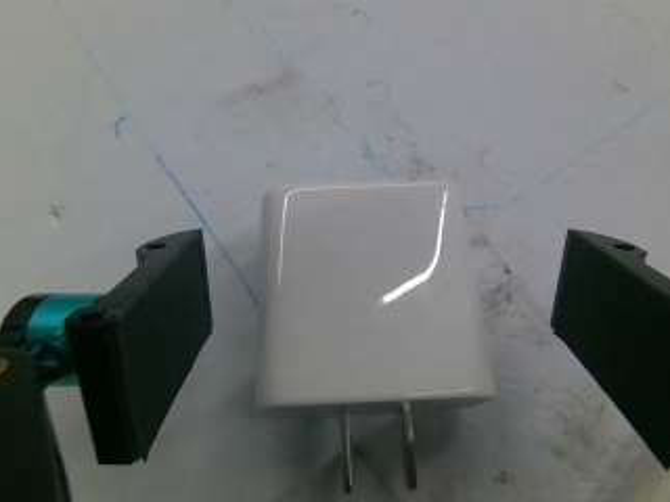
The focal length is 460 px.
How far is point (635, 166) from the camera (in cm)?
14.2
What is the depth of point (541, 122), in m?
0.15
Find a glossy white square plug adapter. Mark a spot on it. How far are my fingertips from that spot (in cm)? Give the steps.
Where the fingertips would meet: at (380, 281), depth ~ 11.4 cm
Glossy white square plug adapter: at (373, 300), depth ~ 9.4 cm
Ahead = object depth - fingertip depth = 9.4 - 11.4 = -2.0 cm
Right of the fingertips ~ -0.3 cm
Down from the fingertips ~ 0.3 cm
Total distance = sqrt(ahead**2 + right**2 + down**2) = sqrt((-2.0)**2 + (-0.3)**2 + 0.3**2) = 2.0 cm
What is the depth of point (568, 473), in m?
0.10
